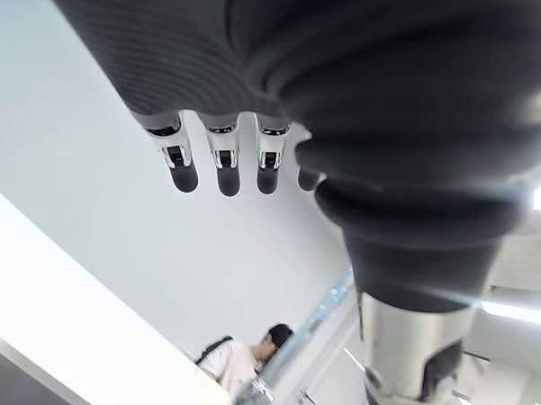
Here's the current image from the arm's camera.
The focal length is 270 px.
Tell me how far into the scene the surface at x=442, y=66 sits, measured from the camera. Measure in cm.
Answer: The depth is 5 centimetres.
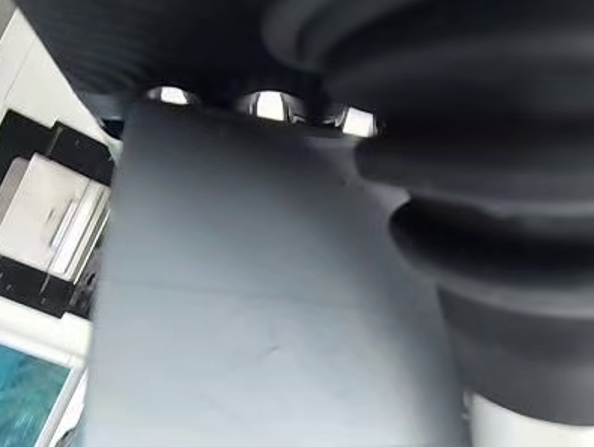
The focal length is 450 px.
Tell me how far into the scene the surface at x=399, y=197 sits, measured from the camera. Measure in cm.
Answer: The depth is 8 centimetres.
